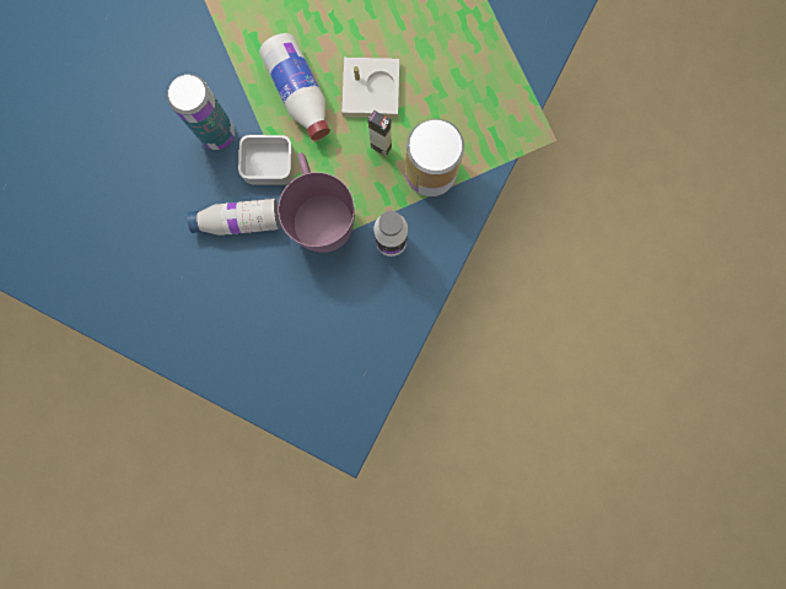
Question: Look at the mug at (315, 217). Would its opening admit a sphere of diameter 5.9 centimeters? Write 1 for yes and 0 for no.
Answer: 1

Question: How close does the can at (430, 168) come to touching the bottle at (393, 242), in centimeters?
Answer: ~5.7 centimeters

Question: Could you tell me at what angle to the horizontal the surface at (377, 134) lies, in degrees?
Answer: ~90 degrees

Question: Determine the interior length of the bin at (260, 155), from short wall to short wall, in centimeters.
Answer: ~6.6 centimeters

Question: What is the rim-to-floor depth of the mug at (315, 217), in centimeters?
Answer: ~7.8 centimeters

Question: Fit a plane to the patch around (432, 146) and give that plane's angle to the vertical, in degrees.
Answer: ~90 degrees

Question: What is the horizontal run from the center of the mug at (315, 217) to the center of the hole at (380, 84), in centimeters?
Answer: ~21.8 centimeters

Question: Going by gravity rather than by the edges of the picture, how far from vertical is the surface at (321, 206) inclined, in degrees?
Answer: ~90 degrees

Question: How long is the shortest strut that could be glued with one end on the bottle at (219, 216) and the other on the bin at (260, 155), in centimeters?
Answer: ~2.8 centimeters

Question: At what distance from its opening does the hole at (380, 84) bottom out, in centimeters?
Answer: ~0.9 centimeters

